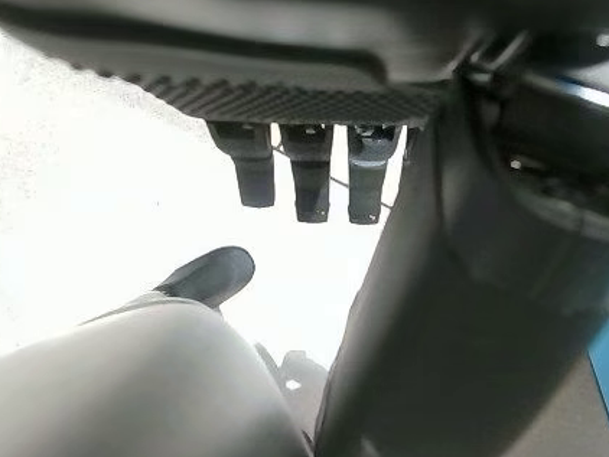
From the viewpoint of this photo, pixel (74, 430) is 4.1 inches away.
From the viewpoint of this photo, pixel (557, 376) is 2.4 inches away.
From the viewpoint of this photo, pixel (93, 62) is 3.0 inches away.
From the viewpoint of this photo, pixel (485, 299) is 2.1 inches away.
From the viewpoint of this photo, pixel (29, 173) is 25.0 inches away.
